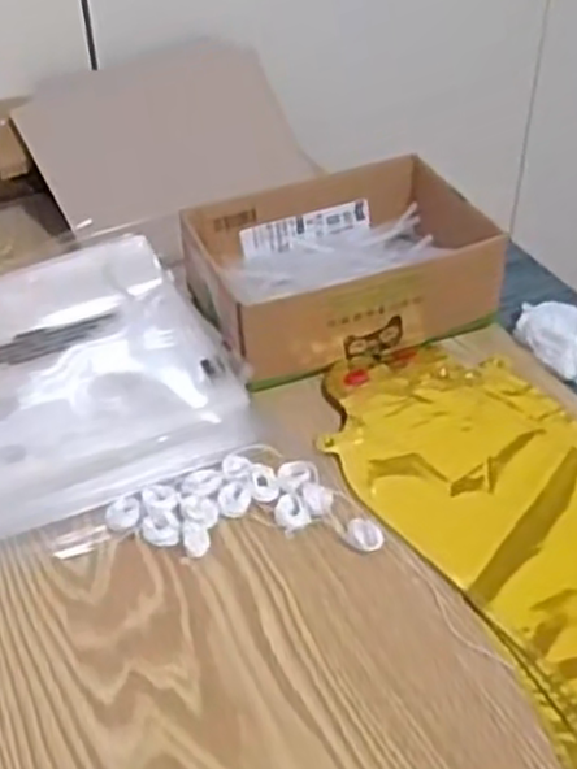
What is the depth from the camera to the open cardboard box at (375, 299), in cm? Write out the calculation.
Opposite edges: (197, 307), (503, 230)
Physical size across the line of sight ~ 21.7 cm
Size in pixels = sqrt((503 - 197)**2 + (307 - 230)**2) = 316 px
Focal length ~ 960 px
Depth = focal length * physical size / size in pixels = 960 * 21.7 / 316 = 65.9 cm
